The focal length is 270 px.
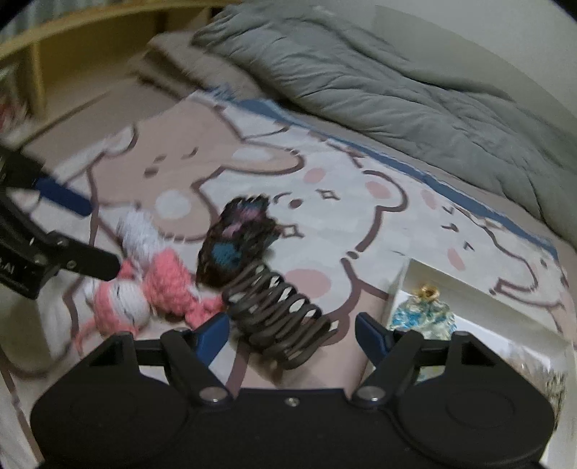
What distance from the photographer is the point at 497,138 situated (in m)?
0.537

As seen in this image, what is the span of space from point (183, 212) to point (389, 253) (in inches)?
10.89

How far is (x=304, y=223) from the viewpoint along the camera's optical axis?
0.346m

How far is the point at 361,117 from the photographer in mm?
600

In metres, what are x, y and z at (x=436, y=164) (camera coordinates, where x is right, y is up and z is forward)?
(0.356, 0.215, 0.583)

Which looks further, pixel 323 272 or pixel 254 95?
pixel 254 95

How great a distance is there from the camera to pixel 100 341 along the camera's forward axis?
19.6cm

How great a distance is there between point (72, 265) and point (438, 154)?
71.8 cm

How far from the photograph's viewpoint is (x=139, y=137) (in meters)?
0.425

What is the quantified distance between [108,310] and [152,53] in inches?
33.96

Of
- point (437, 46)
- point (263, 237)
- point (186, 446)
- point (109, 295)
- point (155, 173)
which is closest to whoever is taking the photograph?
point (186, 446)

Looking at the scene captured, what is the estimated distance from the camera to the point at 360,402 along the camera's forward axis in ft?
0.172

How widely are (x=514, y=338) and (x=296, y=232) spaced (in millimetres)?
336

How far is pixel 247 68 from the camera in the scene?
597 millimetres

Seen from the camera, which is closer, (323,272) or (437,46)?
(323,272)

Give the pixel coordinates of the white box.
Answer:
(403,284)

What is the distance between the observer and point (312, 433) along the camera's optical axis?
0.145ft

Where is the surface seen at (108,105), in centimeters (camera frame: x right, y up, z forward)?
(-53.0, 41.1, 54.0)
